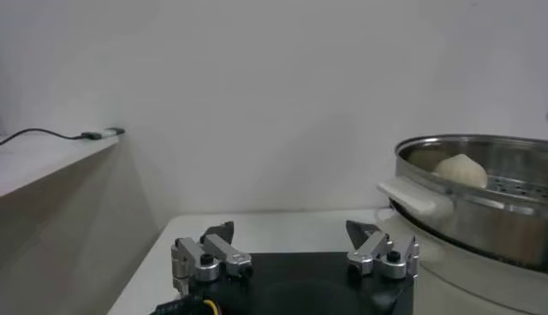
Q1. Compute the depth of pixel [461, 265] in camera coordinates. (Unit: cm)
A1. 31.4 centimetres

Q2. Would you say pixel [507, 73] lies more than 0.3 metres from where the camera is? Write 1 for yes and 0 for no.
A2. 1

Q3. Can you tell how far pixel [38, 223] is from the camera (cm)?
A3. 71.0 centimetres

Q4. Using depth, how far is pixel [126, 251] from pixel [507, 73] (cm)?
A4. 101.0 centimetres

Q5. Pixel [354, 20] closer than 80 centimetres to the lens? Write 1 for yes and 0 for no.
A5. 1

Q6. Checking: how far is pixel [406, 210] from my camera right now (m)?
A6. 0.381 metres

